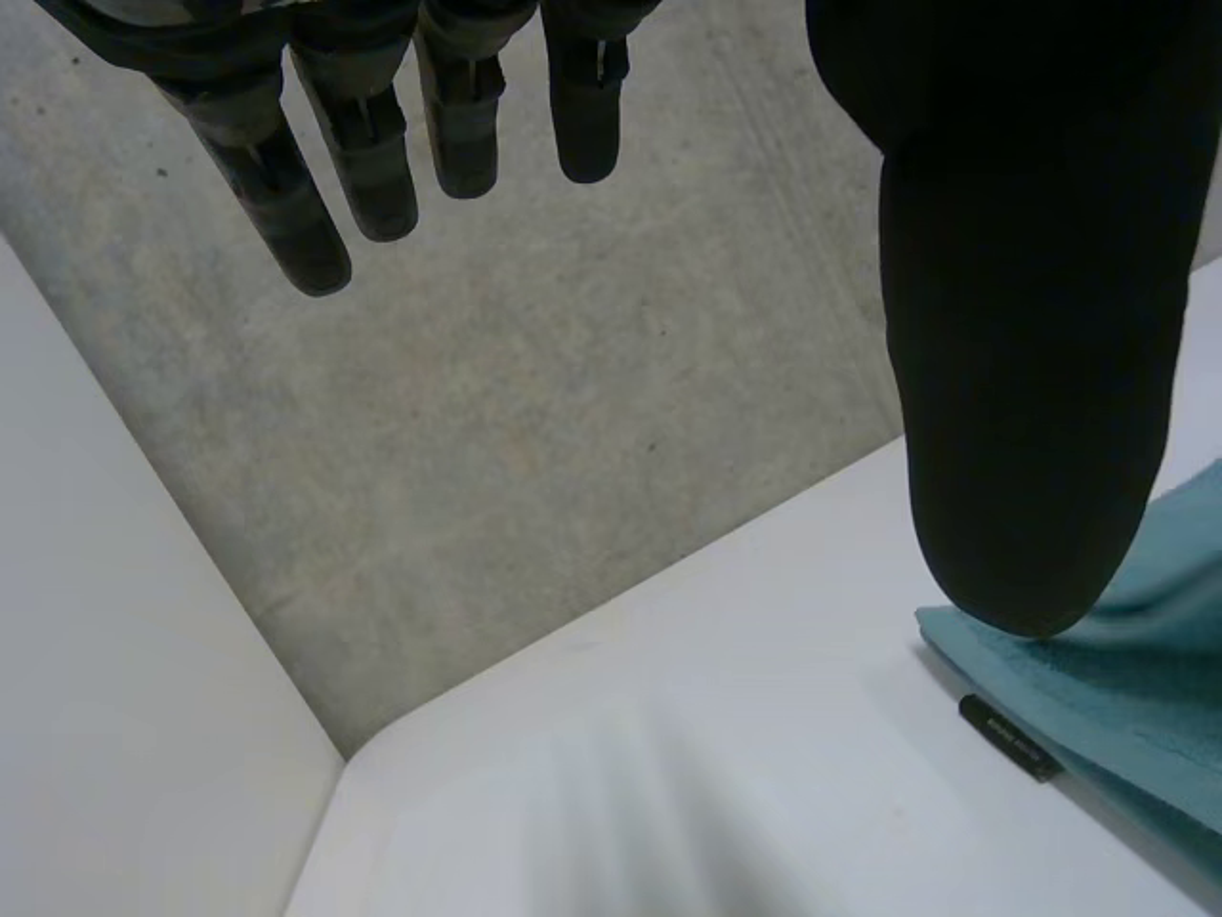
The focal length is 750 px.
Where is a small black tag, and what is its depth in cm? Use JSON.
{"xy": [1007, 738], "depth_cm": 28.8}
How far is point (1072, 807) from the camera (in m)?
0.262
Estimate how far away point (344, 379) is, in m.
0.603
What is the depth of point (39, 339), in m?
0.523
